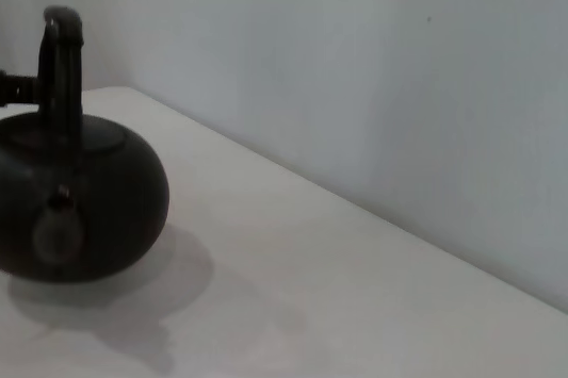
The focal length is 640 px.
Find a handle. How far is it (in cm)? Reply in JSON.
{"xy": [60, 71], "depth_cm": 34.9}
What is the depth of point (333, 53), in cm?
50.9
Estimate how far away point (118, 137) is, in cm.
38.7
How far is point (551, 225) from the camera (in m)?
0.407
